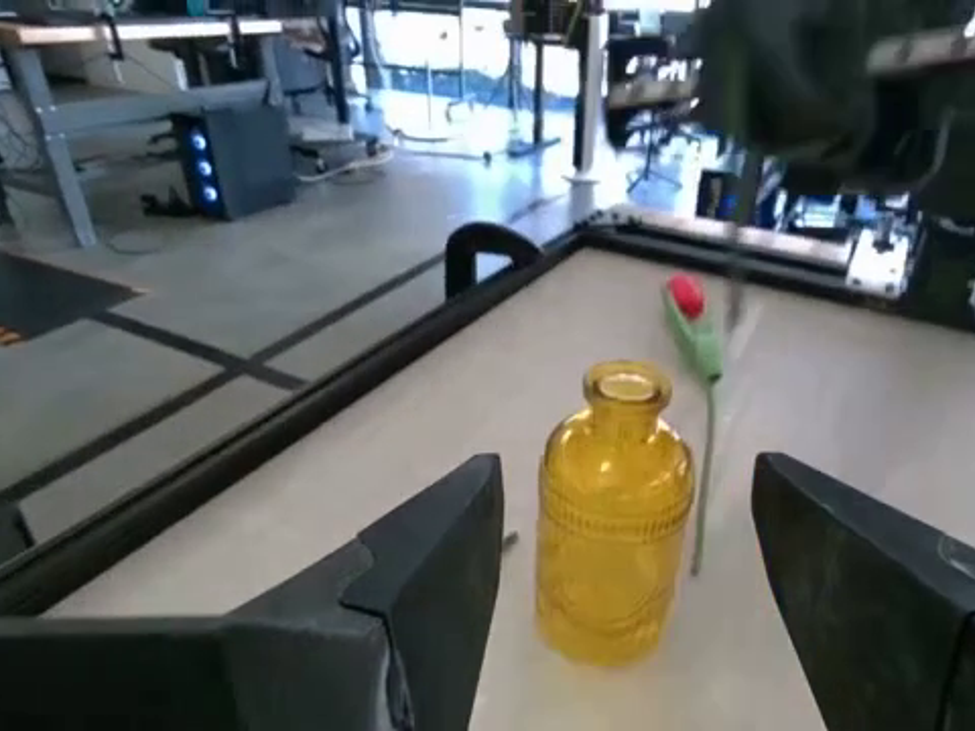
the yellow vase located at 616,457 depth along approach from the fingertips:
129 millimeters
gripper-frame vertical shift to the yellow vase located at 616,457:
down: 62 millimeters
